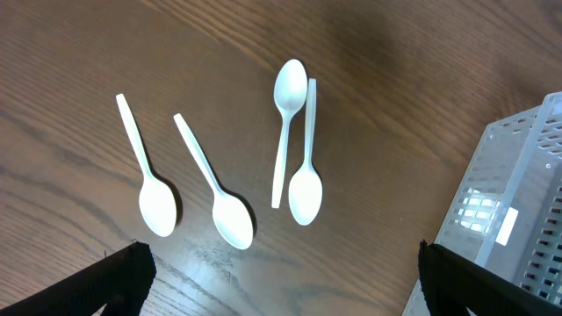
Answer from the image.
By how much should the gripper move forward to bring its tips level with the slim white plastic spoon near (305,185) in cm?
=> 20.2
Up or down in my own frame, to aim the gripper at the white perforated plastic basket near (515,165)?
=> down
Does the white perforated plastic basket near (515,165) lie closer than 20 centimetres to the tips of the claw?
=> No.
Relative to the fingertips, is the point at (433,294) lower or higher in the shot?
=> Lower.
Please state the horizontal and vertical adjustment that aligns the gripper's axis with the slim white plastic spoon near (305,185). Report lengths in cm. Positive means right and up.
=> [2.5, -9.5]
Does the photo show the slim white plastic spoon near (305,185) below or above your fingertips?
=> Above.
